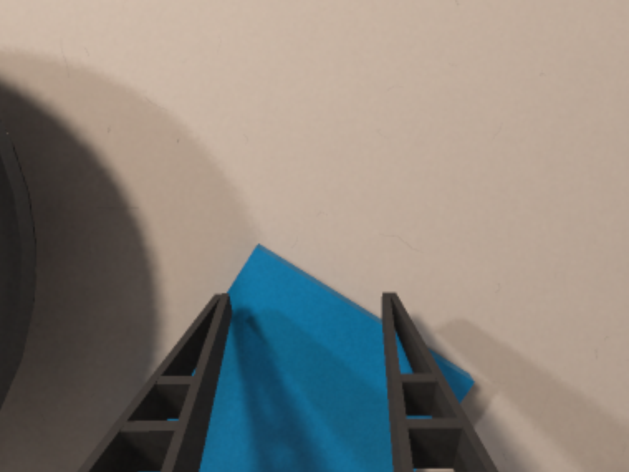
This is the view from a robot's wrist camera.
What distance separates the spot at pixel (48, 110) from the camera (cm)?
13.6 centimetres
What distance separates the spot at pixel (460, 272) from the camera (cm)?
13.9 centimetres
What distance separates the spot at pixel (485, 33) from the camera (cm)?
12.6 centimetres
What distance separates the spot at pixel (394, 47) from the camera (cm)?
12.8 centimetres
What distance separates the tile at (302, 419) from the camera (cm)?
14.4 centimetres
